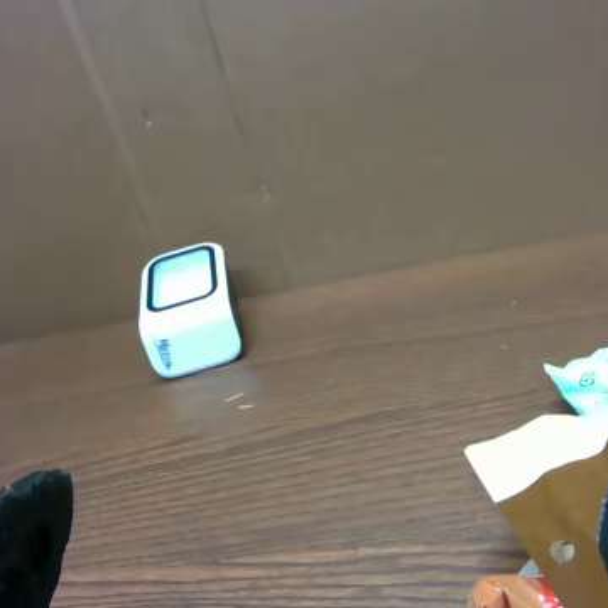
1. Find the distance between the white box scanner and the camera. Tell me briefly.
I'd say 52.3 centimetres.
2. How far must the arm move sideways so the gripper is aligned with the white box scanner? Tell me briefly.
Maybe 13.9 centimetres left.
